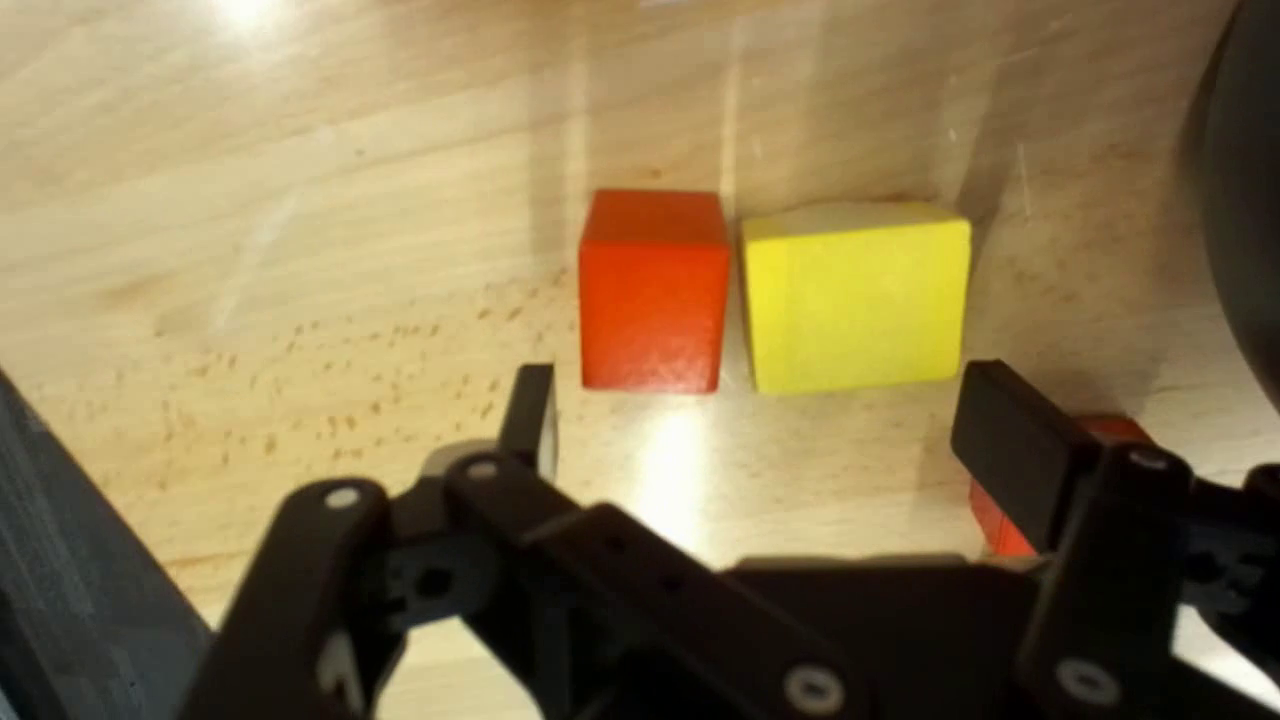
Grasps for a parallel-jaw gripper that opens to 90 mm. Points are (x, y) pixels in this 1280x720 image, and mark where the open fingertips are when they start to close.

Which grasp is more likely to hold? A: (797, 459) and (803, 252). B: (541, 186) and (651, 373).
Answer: B

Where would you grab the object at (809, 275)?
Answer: [[766, 400], [782, 92]]

